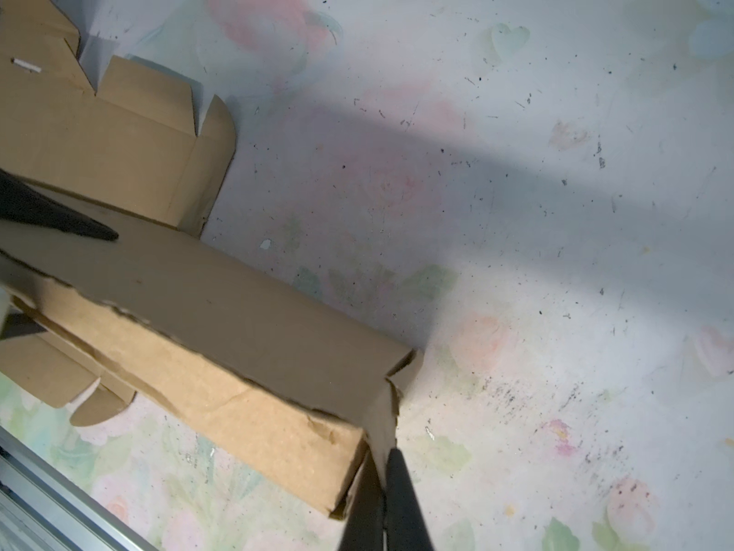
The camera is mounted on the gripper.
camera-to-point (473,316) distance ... 0.27 meters
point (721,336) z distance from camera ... 0.22 meters
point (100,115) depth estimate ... 0.39 meters
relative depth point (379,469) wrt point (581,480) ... -0.15 meters
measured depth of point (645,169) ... 0.25 meters
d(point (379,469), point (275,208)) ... 0.28 meters
